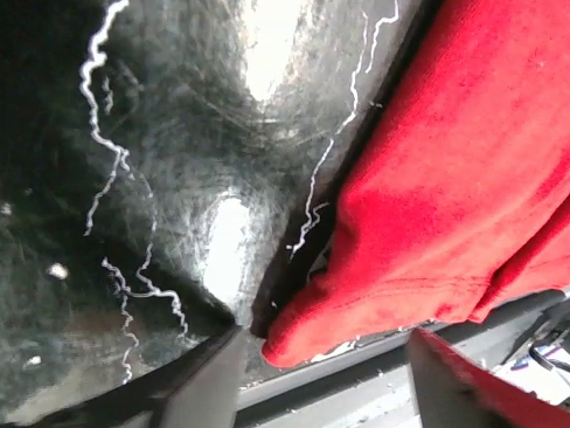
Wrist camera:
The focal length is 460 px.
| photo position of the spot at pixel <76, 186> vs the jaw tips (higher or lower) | Higher. |
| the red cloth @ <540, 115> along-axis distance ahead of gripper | 0.048 meters. |
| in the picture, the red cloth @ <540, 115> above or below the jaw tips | Above. |
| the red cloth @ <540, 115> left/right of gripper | Right. |
